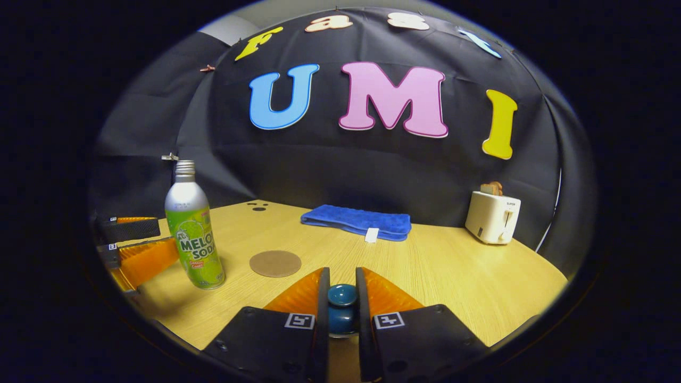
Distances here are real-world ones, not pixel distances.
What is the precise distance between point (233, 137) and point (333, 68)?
2.214ft

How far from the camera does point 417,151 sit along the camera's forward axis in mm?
556

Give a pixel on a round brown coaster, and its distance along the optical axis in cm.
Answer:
(275, 263), 28.5 cm

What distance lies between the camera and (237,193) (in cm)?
89.1

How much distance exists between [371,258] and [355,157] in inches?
17.00

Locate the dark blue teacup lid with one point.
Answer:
(341, 314)

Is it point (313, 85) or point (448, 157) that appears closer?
point (448, 157)

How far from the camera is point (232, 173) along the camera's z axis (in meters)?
0.865

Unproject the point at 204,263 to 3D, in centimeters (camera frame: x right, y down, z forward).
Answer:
(-18.1, 10.0, 15.2)

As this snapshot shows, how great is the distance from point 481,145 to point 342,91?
584mm

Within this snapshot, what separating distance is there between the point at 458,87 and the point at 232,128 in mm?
1129

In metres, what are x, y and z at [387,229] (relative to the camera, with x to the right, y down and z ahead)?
(0.142, 0.116, 0.511)

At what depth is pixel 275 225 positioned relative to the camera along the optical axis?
523 mm

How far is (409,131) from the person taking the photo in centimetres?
53.5

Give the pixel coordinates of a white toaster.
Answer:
(492, 215)

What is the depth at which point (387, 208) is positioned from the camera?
26.24 inches

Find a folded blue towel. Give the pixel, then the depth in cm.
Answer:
(356,221), 57.8 cm

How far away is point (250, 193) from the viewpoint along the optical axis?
0.867m

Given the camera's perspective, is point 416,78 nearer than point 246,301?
No

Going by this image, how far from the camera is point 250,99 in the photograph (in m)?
0.664

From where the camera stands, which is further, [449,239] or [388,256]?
[449,239]
